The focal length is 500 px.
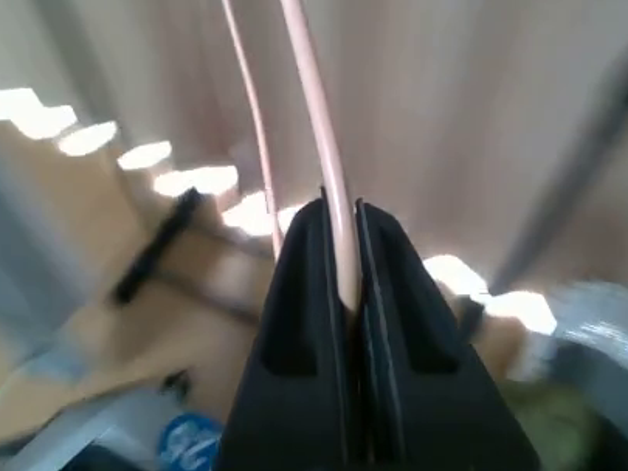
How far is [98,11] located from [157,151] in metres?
0.409

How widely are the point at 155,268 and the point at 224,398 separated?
361 mm

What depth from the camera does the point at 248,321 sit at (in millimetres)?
1133

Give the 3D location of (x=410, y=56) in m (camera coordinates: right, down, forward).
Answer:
(0.148, -0.277, 0.781)

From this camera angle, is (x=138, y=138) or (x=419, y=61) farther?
(x=138, y=138)

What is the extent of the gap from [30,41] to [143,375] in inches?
29.64

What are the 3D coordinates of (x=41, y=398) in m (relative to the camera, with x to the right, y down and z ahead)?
(-0.612, 0.367, 1.106)

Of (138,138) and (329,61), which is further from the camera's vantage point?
(138,138)

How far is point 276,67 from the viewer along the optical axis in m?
0.865

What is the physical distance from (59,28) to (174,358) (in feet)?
2.325

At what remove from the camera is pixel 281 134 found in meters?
1.020

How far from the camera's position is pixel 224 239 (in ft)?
4.045

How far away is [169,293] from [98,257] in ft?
0.697

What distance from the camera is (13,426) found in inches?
42.41

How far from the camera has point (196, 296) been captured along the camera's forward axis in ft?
3.826

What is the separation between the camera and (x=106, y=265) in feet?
3.970

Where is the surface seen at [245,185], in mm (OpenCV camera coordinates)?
(-172, -126, 1266)

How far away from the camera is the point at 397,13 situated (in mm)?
713

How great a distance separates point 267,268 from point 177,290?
0.217 metres

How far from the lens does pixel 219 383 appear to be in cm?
106.9

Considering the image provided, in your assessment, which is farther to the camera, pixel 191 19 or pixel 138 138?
pixel 138 138
